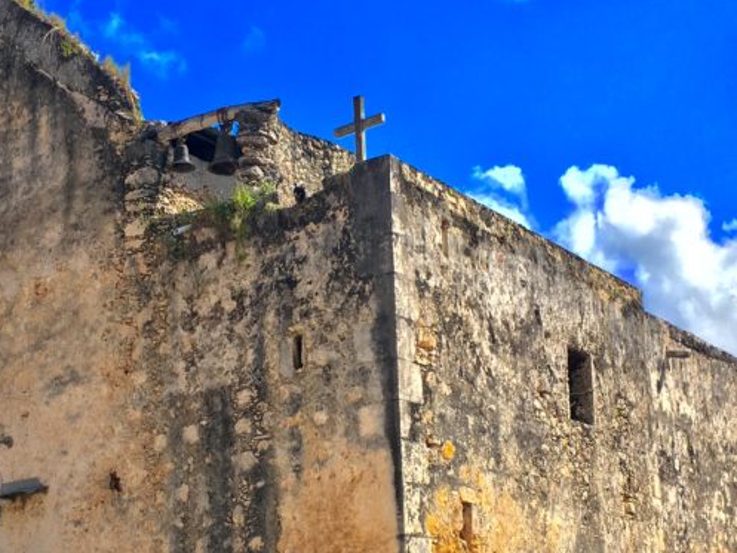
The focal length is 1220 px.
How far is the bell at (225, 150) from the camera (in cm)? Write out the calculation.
Edge pixels: (228, 126), (216, 174)
True span ~ 40.1 cm
Span in pixels = sqrt((228 - 216)**2 + (174 - 126)**2) = 49 px
Depth = focal length * true span / span in pixels = 1220 * 40.1 / 49 = 998.4 cm
